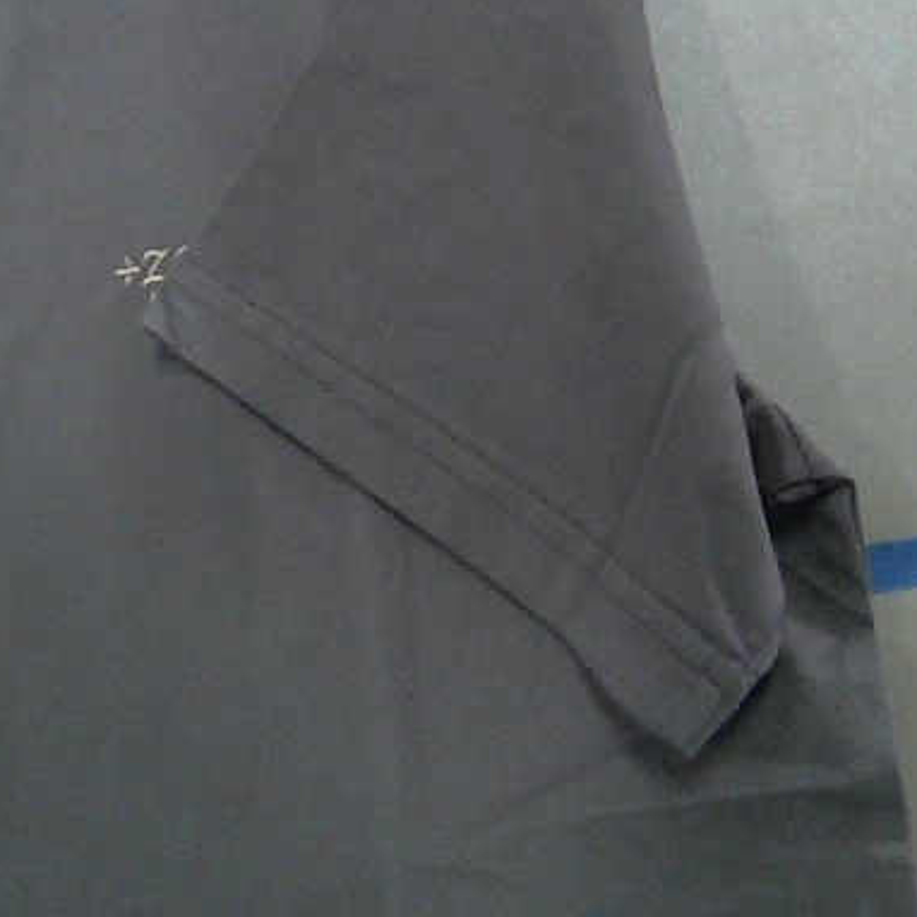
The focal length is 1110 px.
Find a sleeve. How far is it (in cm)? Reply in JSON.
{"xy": [447, 274], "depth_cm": 27.2}
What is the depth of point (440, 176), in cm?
27.8
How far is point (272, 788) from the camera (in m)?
0.264
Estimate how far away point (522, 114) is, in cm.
27.4
